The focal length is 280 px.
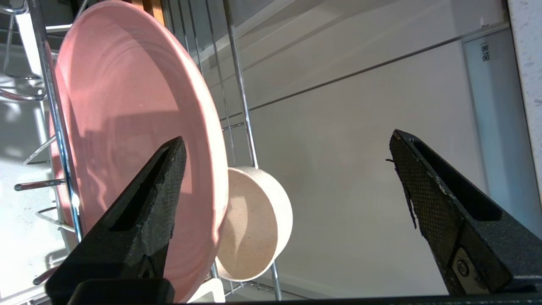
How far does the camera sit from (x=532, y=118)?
0.737ft

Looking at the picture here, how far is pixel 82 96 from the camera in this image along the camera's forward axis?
0.226m

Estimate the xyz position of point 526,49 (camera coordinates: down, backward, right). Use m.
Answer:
(-0.088, -0.223, 0.209)

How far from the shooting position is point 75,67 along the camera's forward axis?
0.218 meters

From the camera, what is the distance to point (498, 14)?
0.788ft

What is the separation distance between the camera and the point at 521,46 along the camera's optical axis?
225 millimetres

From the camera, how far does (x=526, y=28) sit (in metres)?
0.222

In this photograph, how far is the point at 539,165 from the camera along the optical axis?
0.735 ft

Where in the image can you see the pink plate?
(126,140)

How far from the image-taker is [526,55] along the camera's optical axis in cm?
22.3

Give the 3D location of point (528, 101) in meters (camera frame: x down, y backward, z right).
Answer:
(-0.045, -0.225, 0.213)
